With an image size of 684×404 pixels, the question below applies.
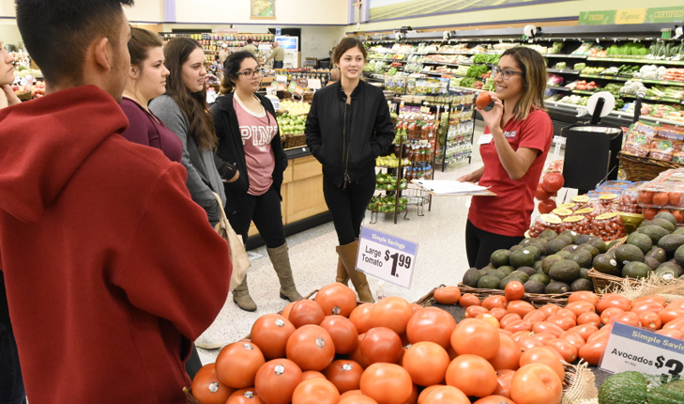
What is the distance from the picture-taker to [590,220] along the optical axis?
2.69 metres

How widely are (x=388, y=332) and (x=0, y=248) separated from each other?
2.79 feet

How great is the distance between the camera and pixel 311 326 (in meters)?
1.12

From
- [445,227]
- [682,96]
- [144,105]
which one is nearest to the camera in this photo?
[144,105]

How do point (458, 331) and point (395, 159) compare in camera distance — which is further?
point (395, 159)

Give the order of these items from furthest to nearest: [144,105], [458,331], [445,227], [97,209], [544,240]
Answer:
[445,227] → [544,240] → [144,105] → [458,331] → [97,209]

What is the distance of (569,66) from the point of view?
9609 mm

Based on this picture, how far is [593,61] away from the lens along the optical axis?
9.02 m

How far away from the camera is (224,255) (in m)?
0.99

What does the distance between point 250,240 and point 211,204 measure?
1.99m

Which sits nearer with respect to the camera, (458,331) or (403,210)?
(458,331)

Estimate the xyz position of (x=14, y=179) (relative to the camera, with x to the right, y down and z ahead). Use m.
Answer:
(-0.53, -0.04, 0.77)

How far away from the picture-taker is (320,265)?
402 centimetres

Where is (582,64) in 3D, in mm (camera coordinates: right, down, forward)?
(4504, -2578, 8922)

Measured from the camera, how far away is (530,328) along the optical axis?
1602mm

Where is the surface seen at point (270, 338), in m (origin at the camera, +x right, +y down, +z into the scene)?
(-0.17, 0.33, 1.14)

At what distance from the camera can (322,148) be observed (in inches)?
120

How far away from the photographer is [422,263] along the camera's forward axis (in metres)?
4.06

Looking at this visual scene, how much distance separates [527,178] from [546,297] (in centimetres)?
69

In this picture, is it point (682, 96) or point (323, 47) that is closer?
point (682, 96)

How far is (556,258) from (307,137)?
1722mm

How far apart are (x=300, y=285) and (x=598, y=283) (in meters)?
2.23

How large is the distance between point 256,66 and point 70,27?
219 cm
